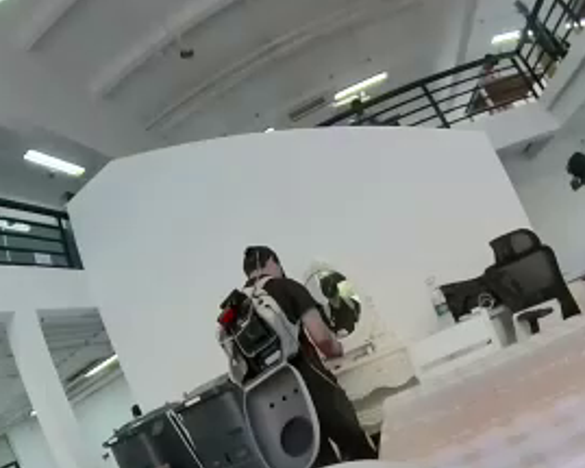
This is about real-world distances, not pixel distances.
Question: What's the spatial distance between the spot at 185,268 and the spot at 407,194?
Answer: 191.9 centimeters

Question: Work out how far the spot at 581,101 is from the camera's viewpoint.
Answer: 297.6 centimeters

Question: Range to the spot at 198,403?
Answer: 187.3 centimeters

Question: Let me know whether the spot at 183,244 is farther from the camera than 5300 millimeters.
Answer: nope

